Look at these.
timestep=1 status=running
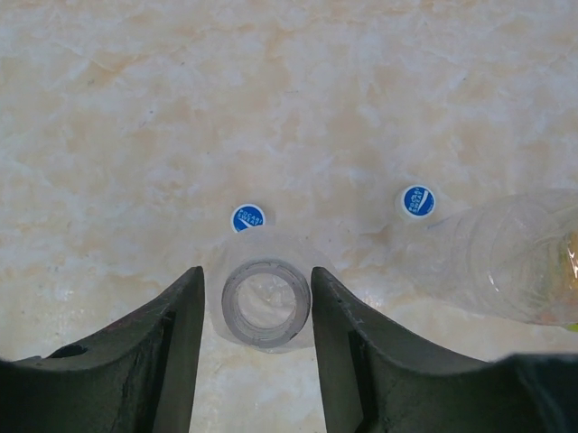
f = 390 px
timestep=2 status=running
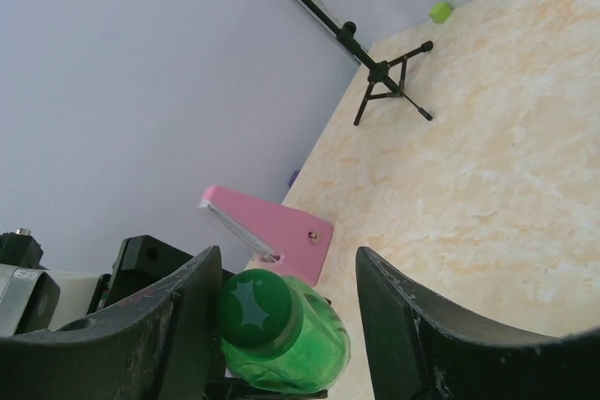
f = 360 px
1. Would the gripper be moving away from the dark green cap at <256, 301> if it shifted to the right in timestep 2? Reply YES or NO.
YES
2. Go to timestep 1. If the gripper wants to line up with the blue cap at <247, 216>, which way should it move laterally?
left
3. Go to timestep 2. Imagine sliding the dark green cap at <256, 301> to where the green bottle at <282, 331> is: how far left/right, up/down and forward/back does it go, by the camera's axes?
right: 0.9 centimeters; down: 1.0 centimeters; back: 0.1 centimeters
